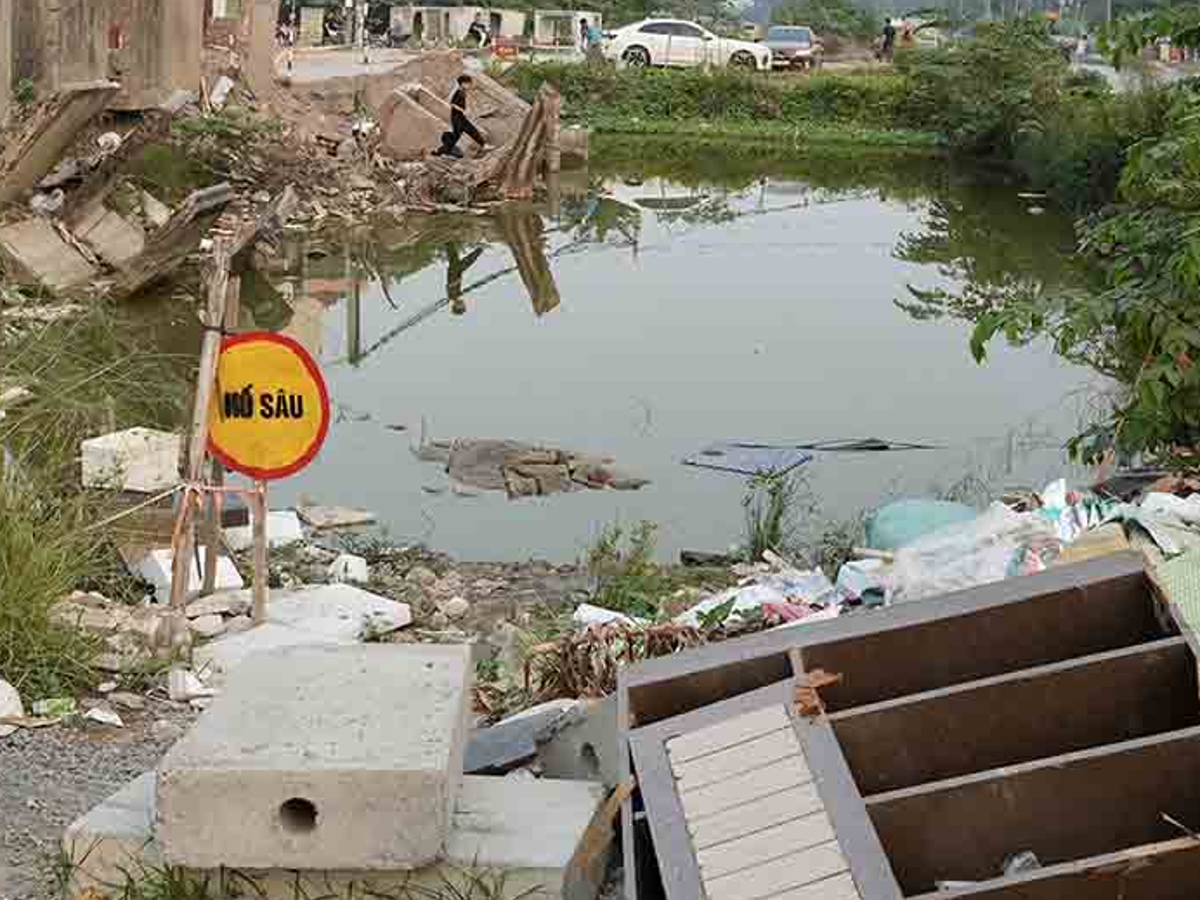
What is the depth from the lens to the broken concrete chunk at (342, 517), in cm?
1081.2
